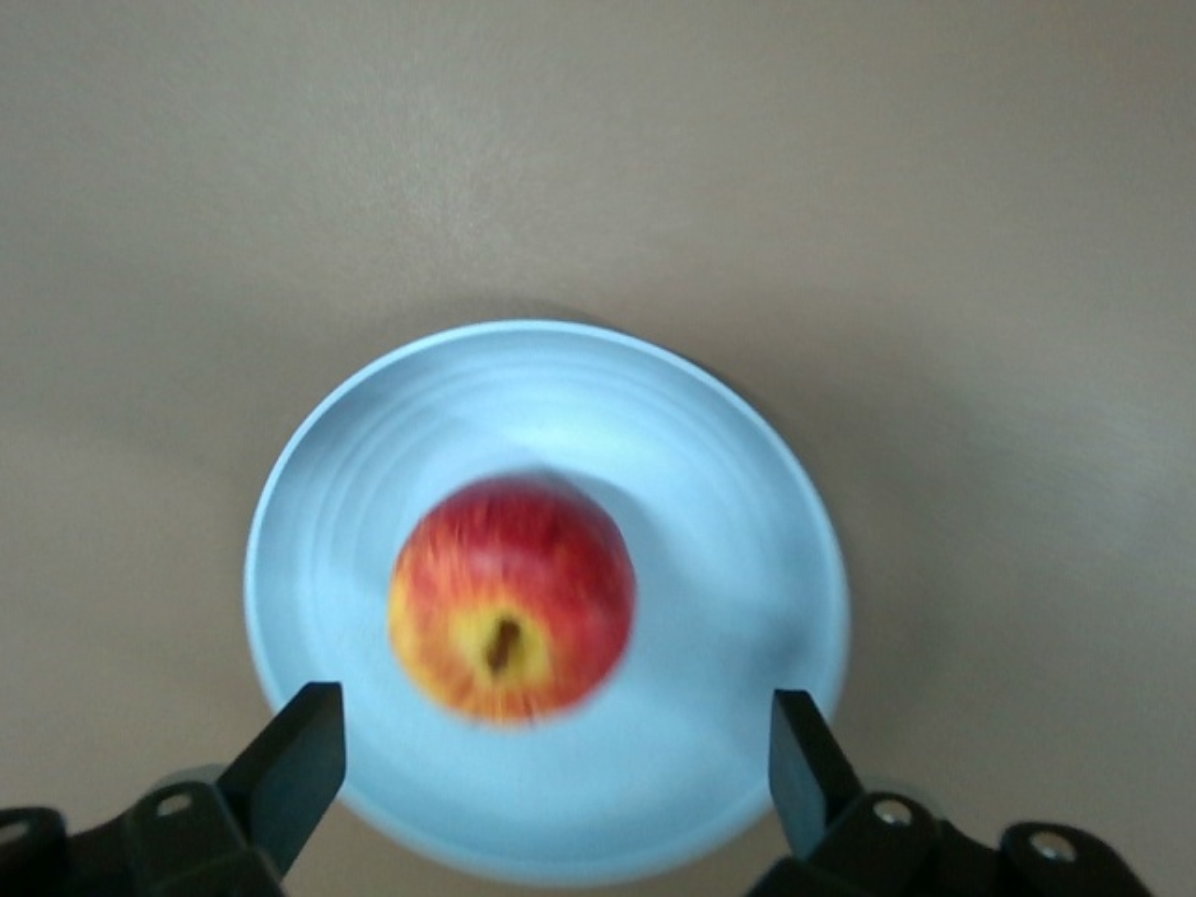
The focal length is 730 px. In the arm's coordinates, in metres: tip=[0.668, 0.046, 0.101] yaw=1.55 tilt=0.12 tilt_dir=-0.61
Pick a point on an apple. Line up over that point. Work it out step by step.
Apple: pixel (512, 600)
Where the gripper would land: (576, 651)
Error right in the picture ≈ -0.017 m
Error up in the picture ≈ 0.017 m
Picture right, in the arm's axes = (cos(yaw), sin(yaw)) = (cos(1.55), sin(1.55)) = (0.021, 1.000)
Picture up, in the arm's axes = (-sin(yaw), cos(yaw)) = (-1.000, 0.021)
Move = error right × picture right + error up × picture up = -0.017 × (0.021, 1.000) + 0.017 × (-1.000, 0.021) = (-0.017, -0.017) m
Target = tip + move = (0.668, 0.046) + (-0.017, -0.017) = (0.651, 0.029) m
Distance to move = √((-0.017)² + (-0.017)²) = 0.024 m
Lined up before the move (within 0.02 m)? 0.024 ≥ 0.02, so no
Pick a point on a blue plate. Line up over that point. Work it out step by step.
Blue plate: pixel (727, 486)
Where the gripper would land: (576, 651)
Error right in the picture ≈ 0.046 m
Error up in the picture ≈ 0.037 m
Picture right, in the arm's axes = (cos(yaw), sin(yaw)) = (cos(1.55), sin(1.55)) = (0.021, 1.000)
Picture up, in the arm's axes = (-sin(yaw), cos(yaw)) = (-1.000, 0.021)
Move = error right × picture right + error up × picture up = 0.046 × (0.021, 1.000) + 0.037 × (-1.000, 0.021) = (-0.036, 0.047) m
Target = tip + move = (0.668, 0.046) + (-0.036, 0.047) = (0.632, 0.093) m
Distance to move = √((-0.036)² + 0.047²) = 0.059 m
Lined up before the move (within 0.02 m)? 0.059 ≥ 0.02, so no
